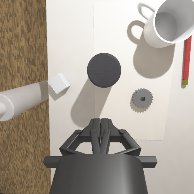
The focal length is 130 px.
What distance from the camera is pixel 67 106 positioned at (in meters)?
0.411

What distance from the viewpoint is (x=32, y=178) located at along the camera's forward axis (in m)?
1.576

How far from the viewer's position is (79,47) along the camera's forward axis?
363 millimetres

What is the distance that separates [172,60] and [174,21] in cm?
9.3

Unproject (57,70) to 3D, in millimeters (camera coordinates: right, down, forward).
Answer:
(-113, -76, 388)

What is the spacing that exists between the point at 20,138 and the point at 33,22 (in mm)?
1149

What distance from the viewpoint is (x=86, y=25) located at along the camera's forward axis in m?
0.347

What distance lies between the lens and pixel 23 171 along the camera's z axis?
1.561m

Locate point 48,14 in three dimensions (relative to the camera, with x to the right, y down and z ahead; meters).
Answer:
(-0.125, -0.215, 0.353)

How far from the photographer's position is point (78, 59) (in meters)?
0.372

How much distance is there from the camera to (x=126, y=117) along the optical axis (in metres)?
0.396

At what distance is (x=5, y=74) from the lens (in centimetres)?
128.7

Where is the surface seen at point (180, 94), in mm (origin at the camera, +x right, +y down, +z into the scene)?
(237, -6, 361)

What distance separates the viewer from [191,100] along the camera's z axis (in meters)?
0.361
